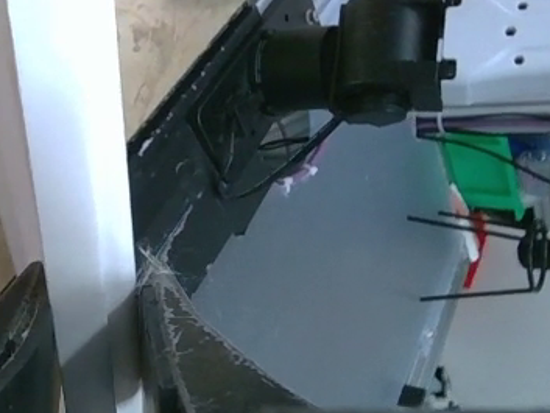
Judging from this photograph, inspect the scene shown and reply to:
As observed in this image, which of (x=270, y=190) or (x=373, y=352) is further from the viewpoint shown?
(x=373, y=352)

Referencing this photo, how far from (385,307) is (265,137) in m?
0.32

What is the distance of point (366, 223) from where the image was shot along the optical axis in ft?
2.40

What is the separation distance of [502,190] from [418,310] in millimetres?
199

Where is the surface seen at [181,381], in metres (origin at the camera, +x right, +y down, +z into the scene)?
(-0.011, 0.021, 0.081)

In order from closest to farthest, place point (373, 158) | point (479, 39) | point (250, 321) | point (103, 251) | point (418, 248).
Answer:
point (103, 251), point (479, 39), point (250, 321), point (373, 158), point (418, 248)

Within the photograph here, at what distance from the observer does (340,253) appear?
0.68m

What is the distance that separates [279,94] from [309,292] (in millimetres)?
199

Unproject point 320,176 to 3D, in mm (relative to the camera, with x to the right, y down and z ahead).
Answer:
(38, -28, 635)

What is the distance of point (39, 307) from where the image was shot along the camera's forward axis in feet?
0.34

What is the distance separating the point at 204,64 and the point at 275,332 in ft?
0.76

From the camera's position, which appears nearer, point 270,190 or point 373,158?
point 270,190

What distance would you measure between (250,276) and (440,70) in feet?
0.69

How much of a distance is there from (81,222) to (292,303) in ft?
1.65

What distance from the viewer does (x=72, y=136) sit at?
0.316ft

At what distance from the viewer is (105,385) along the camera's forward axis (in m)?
0.12

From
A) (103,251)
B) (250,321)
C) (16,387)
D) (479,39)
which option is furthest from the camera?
(250,321)

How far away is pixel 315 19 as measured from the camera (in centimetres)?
58.7

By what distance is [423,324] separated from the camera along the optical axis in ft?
2.91

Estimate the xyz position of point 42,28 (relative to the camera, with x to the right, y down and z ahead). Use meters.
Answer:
(-0.032, -0.025, 0.088)

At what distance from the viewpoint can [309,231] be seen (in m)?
0.62

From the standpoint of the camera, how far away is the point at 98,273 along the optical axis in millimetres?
108

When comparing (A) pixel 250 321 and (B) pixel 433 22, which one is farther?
(A) pixel 250 321
